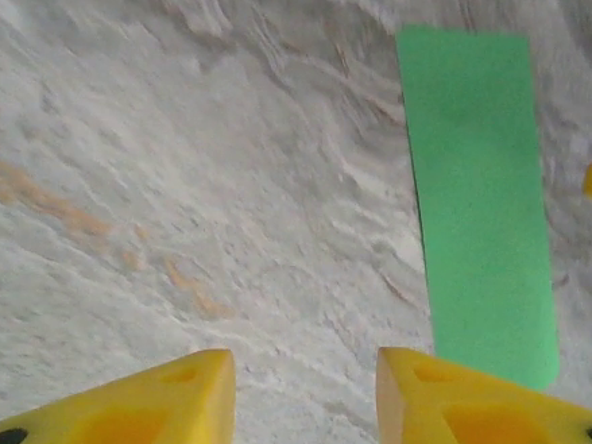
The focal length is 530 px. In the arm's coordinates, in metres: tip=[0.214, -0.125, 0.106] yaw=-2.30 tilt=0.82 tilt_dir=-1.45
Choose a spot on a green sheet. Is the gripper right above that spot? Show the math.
Green sheet: pixel (468, 82)
Going straight down, the gripper lands at: (131, 318)
Error right in the picture ≈ 0.174 m
Error up in the picture ≈ 0.110 m
Picture right, in the arm's axes = (cos(yaw), sin(yaw)) = (cos(-2.30), sin(-2.30)) = (-0.666, -0.746)
Picture up, in the arm's axes = (-sin(yaw), cos(yaw)) = (0.746, -0.666)
Move = error right × picture right + error up × picture up = 0.174 × (-0.666, -0.746) + 0.110 × (0.746, -0.666) = (-0.034, -0.203) m
New position = tip + move = (0.214, -0.125) + (-0.034, -0.203) = (0.180, -0.328) m
Length of the move = √((-0.034)² + (-0.203)²) = 0.206 m
Lined up (within 0.02 m)? 0.206 ≥ 0.02, so no
